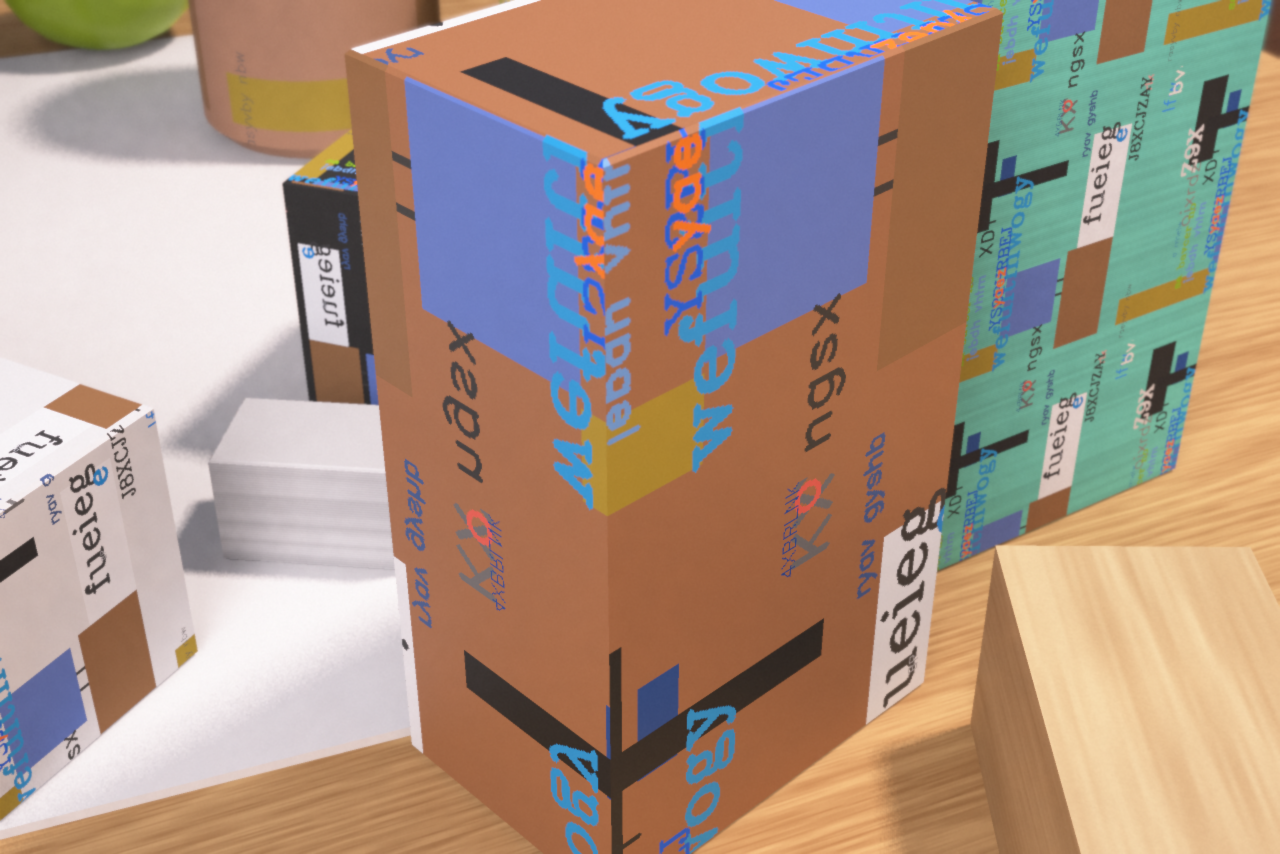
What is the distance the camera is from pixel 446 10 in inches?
29.02

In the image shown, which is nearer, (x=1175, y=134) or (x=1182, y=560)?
(x=1182, y=560)

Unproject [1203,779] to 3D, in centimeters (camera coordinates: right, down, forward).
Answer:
(9.3, 5.8, 28.0)

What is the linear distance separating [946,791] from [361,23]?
0.348m

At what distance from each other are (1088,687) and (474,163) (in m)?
0.141

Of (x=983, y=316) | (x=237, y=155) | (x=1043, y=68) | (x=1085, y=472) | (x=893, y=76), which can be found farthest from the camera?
(x=237, y=155)

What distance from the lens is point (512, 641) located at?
11.98 inches

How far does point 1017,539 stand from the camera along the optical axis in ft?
1.358

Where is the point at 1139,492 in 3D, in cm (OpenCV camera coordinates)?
(12.7, 1.7, 43.1)

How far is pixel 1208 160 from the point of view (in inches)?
15.18

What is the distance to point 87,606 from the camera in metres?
0.337

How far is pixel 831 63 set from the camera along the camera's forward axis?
266mm

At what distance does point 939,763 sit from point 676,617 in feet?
0.288

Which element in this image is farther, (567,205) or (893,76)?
(893,76)

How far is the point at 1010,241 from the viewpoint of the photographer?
361 millimetres

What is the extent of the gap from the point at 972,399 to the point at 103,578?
0.621 ft

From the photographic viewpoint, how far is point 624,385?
25.7 centimetres
